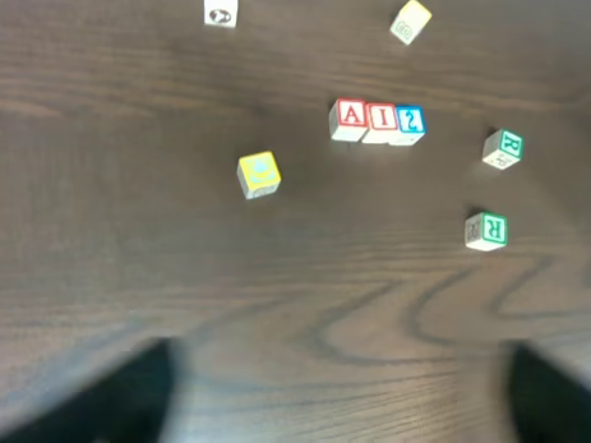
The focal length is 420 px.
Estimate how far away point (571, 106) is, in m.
0.54
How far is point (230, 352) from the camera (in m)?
0.34
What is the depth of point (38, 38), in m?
0.36
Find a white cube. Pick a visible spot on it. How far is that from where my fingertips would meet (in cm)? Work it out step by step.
Where the fingertips would meet: pixel (333, 360), depth: about 9.5 cm
White cube: pixel (503, 150), depth: about 44.6 cm
Forward = object depth - fingertip depth = 44.6 - 9.5 = 35.1 cm
Right of the fingertips: about 18.0 cm
Down from the fingertips: about -10.2 cm
Total distance = sqrt(forward^2 + right^2 + down^2) = sqrt(35.1^2 + 18.0^2 + (-10.2)^2) = 40.7 cm
